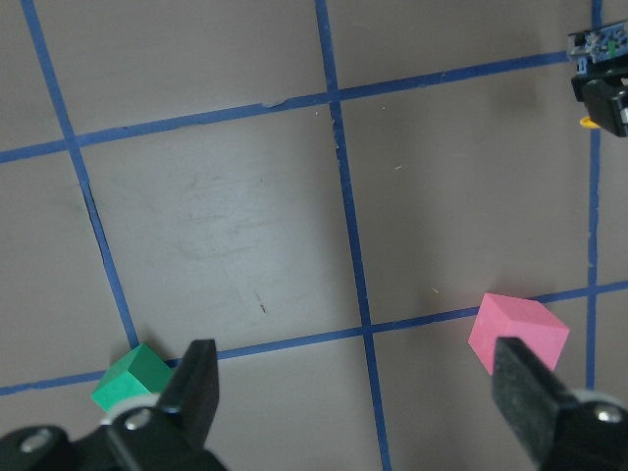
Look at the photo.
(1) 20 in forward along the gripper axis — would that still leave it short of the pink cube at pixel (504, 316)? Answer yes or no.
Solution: No.
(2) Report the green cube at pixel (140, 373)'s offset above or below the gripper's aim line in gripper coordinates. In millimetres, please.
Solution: 150 mm down.
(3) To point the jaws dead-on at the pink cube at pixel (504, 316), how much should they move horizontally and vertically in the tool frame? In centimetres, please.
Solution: 15.4 cm right and 9.3 cm down.
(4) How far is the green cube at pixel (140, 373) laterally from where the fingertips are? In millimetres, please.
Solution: 191 mm left.
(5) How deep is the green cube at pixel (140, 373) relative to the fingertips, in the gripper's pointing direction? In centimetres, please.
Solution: Around 25.0 cm.
